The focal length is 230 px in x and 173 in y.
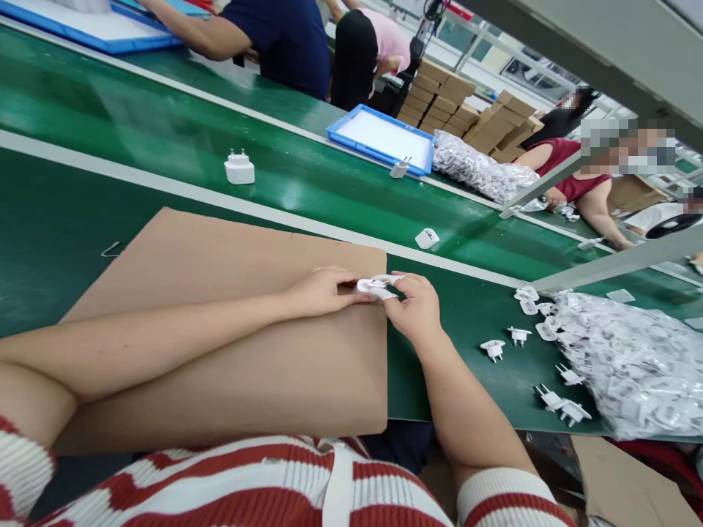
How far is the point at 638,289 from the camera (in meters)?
0.66

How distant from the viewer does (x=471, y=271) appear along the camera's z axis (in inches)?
20.31

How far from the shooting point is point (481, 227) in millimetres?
673

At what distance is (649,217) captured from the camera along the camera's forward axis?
1305 mm

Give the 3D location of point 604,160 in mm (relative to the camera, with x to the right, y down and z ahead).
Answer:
(2068, -1121, 1663)

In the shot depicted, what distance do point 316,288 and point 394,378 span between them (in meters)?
0.22

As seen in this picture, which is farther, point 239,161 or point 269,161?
point 269,161

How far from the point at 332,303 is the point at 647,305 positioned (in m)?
0.95

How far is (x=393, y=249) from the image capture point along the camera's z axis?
48.5 cm

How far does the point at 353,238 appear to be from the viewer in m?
0.47

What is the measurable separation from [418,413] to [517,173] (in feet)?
3.21

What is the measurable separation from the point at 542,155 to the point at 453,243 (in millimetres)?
889

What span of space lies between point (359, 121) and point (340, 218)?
0.64 m

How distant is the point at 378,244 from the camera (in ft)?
1.59

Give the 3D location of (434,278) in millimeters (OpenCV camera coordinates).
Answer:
(181, 42, 476)

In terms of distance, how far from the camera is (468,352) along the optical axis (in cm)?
38.5

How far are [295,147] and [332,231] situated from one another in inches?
14.87

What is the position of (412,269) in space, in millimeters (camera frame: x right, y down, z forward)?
(130, 16, 470)

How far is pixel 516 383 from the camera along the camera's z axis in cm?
36.7
